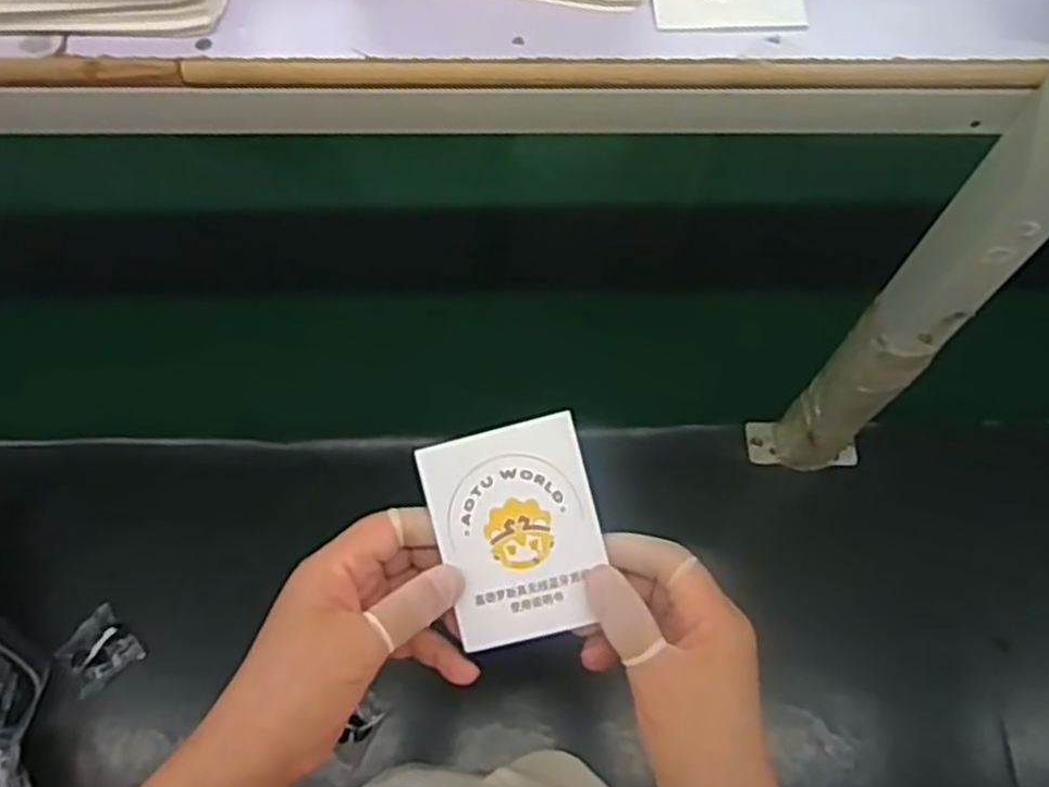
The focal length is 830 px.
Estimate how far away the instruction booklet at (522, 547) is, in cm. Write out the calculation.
Endpoints: (490, 430), (542, 638)
Physical size ≈ 9.7 cm
Apparent size = √((542 − 490)² + (638 − 430)²) = 214 px
Distance from the camera = focal length × physical size / apparent size = 830 × 9.7 / 214 = 37.6 cm
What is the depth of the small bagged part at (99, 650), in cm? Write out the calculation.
Endpoints: (65, 678), (131, 631)
Physical size ≈ 6.6 cm
Apparent size = √((131 − 65)² + (678 − 631)²) = 81 px
Distance from the camera = focal length × physical size / apparent size = 830 × 6.6 / 81 = 67.6 cm
